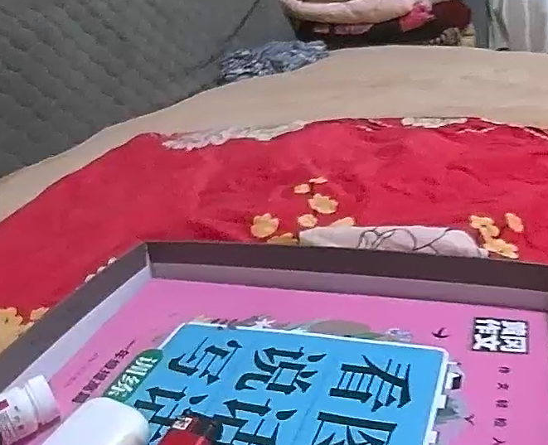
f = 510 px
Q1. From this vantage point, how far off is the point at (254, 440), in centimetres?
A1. roughly 21.7 cm

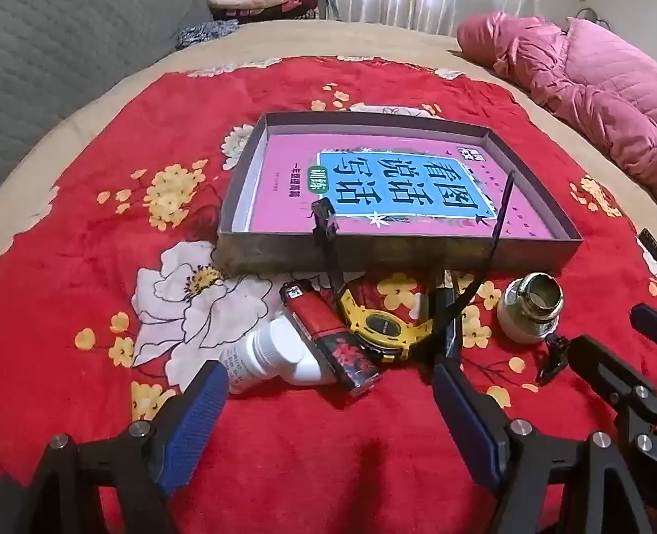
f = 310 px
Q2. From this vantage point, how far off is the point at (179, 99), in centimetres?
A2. roughly 45.6 cm

